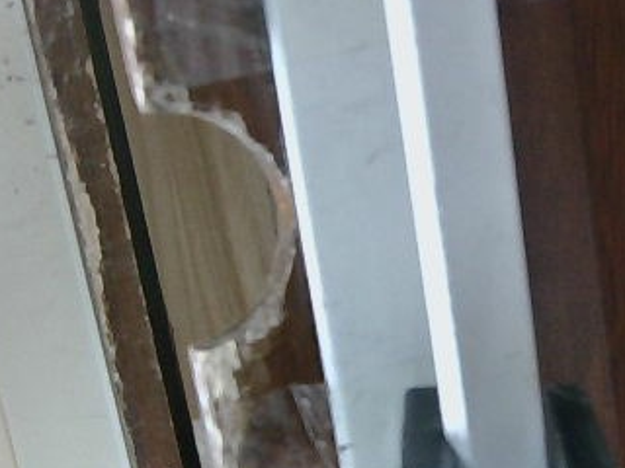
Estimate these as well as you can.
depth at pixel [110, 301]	10 inches.
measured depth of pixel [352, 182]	6 inches.
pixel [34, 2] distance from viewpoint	10 inches.
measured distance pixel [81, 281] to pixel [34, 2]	3 inches.
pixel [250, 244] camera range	10 inches.
